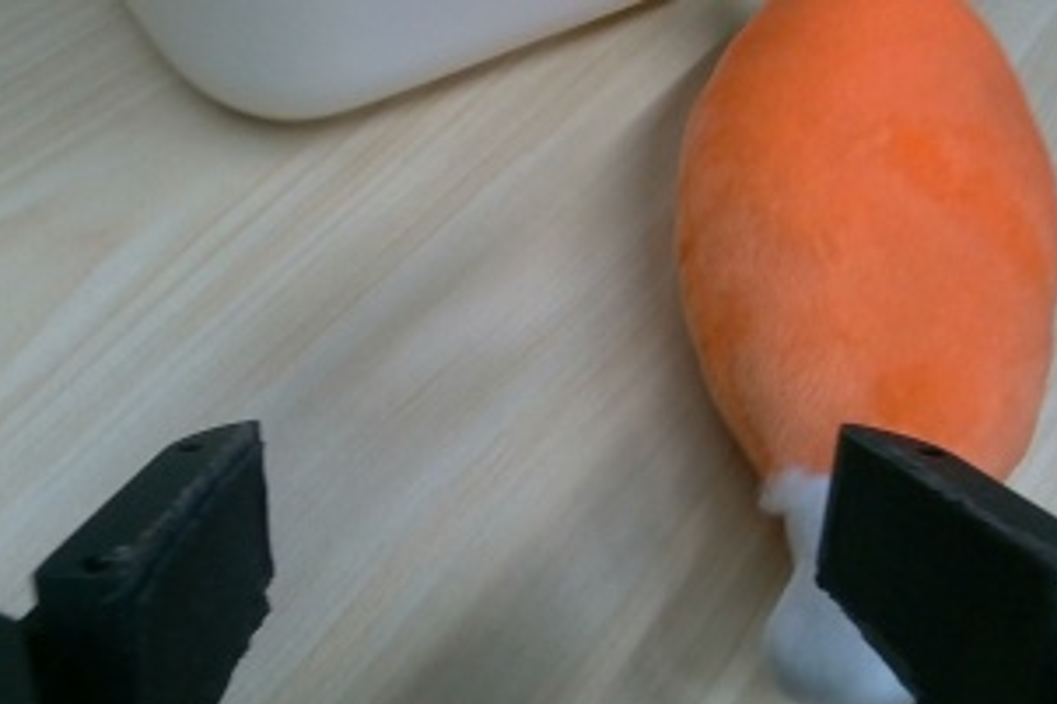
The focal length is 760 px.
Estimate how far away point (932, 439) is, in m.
0.123
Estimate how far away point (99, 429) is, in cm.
15.1
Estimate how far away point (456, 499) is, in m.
0.153
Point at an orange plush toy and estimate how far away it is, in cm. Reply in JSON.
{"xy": [873, 211], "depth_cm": 13.1}
